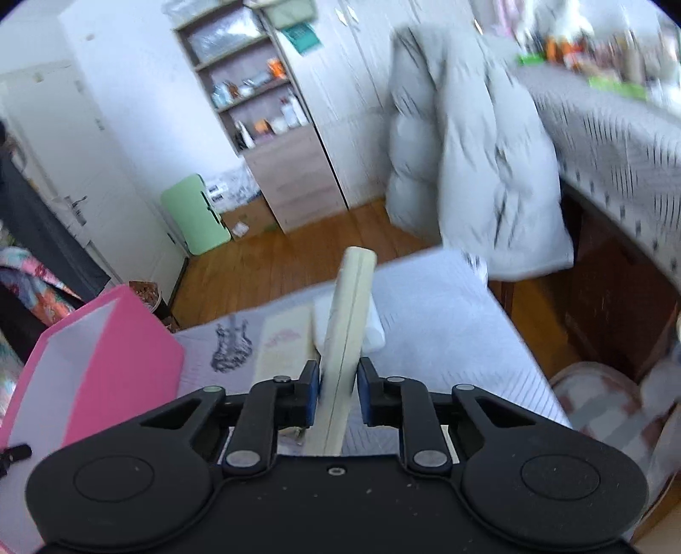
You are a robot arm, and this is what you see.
Of point [116, 365] and point [384, 254], which has the smaller depth?
=> point [116, 365]
distance from camera to the striped cloth at pixel [447, 333]?
=> 23.8 centimetres
Please determine how far apart the striped cloth at pixel [447, 333] and the flat cream case at pixel [347, 337] are.
=> 13.9 centimetres
how far away is point [429, 329] from the camera in this shot
=> 24.6 centimetres
Calculate the distance from point [384, 254] to point [255, 182].
=> 101.9 centimetres
Which of these two is further from the camera: point [191, 49], the flat cream case at pixel [347, 337]?
=> point [191, 49]
Need depth of point [121, 333] from the camera.
=> 21.8 centimetres
Guess how far point [560, 322] is from the lens.
=> 88.7 centimetres
